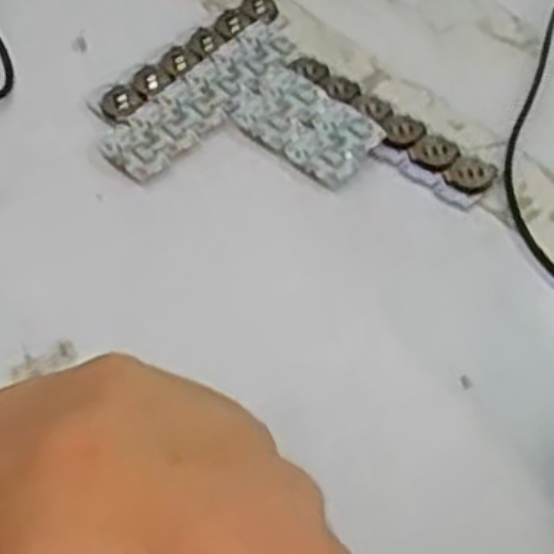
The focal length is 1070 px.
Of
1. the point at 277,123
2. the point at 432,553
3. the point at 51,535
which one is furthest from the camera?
the point at 277,123

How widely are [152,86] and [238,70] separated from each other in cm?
4.0

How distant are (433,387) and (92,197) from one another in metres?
0.158

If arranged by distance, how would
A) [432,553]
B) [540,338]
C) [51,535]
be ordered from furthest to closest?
[540,338] > [432,553] > [51,535]

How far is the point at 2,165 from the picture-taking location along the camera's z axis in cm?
45.0

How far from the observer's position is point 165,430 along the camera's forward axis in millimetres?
215

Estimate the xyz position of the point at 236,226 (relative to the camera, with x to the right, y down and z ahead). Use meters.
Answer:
(-0.016, -0.021, 0.435)

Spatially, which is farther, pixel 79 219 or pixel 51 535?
pixel 79 219

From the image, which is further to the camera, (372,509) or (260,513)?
(372,509)

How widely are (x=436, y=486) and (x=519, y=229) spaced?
0.119 metres

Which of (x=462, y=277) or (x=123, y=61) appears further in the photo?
(x=123, y=61)

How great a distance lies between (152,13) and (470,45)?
0.153 m

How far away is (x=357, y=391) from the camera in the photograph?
40.2 centimetres

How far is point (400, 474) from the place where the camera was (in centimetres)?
38.5

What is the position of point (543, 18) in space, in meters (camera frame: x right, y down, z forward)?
(0.128, -0.124, 0.512)

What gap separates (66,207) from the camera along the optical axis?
0.435 metres

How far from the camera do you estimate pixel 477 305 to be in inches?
16.47

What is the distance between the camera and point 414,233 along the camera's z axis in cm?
43.8

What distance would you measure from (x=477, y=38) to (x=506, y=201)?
104 millimetres

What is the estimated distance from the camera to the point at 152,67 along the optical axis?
0.485 m

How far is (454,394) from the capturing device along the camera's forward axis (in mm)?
399

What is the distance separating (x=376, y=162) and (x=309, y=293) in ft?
0.234

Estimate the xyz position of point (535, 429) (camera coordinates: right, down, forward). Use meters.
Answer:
(0.091, 0.053, 0.387)
